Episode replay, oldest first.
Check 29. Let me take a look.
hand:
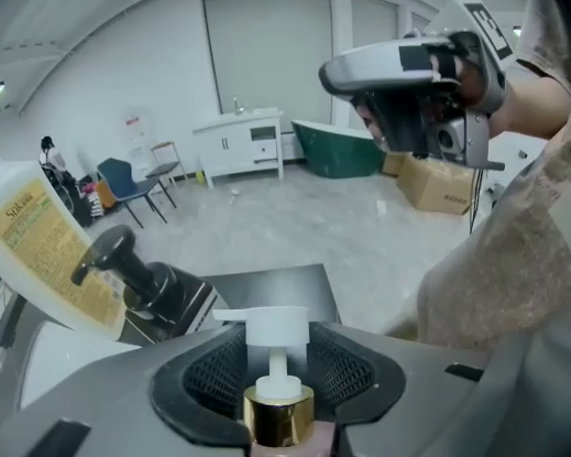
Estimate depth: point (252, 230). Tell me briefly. Roughly 1.49 m from the viewpoint.
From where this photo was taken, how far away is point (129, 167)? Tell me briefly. 1.45 m or so.
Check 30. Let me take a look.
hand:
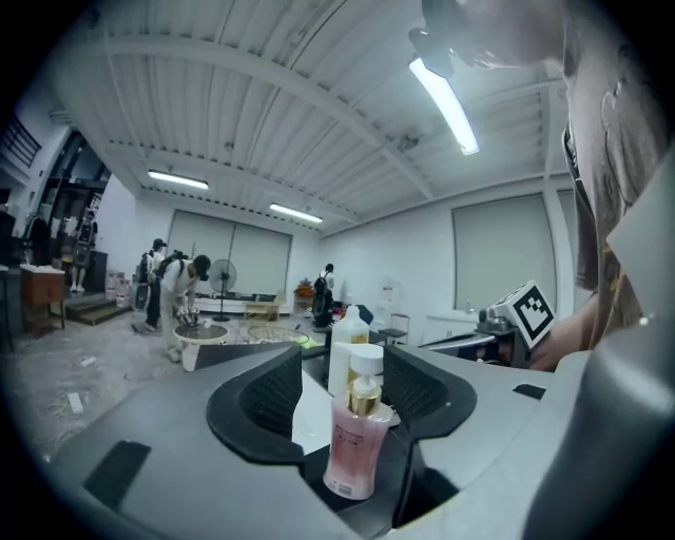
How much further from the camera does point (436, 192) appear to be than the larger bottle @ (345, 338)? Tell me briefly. 2.18 m.
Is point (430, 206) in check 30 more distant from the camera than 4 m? no
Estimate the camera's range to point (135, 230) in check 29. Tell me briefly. That's 1.58 m.
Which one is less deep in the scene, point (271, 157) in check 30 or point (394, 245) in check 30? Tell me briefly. It looks like point (271, 157) in check 30 is nearer.
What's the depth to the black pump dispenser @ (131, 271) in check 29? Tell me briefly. It's roughly 0.08 m from the lens.
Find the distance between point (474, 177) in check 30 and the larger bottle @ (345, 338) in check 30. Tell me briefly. That's roughly 3.27 m.
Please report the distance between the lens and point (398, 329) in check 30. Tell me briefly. It's 2.63 m away.
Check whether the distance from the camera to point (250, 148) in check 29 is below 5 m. yes
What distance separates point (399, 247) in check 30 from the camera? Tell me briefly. It's roughly 3.33 m from the lens.
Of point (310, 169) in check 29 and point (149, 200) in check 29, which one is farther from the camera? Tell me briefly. Point (310, 169) in check 29 sits farther back.
